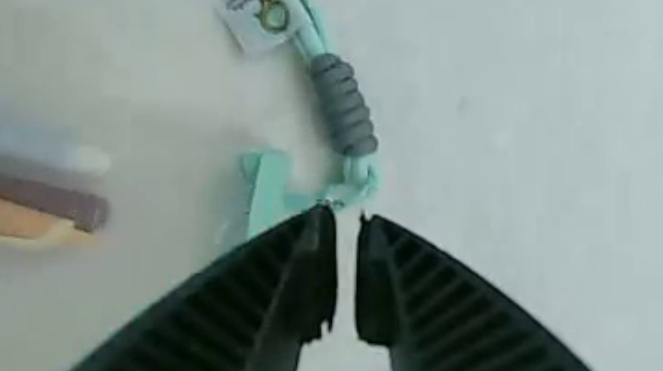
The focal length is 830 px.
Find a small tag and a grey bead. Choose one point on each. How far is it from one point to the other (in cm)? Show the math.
Small tag: pixel (261, 4), depth ≈ 31.2 cm
Grey bead: pixel (344, 106), depth ≈ 30.4 cm
Gap in the image plane ≈ 4.9 cm
Depth gap = 31.2 - 30.4 = 0.8 cm
Straight-line distance = √(gap in the image plane² + depth gap²) = √(4.9² + 0.8²) = 5.0 cm
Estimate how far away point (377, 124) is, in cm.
31.1
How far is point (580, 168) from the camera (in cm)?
31.8
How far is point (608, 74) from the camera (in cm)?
32.6
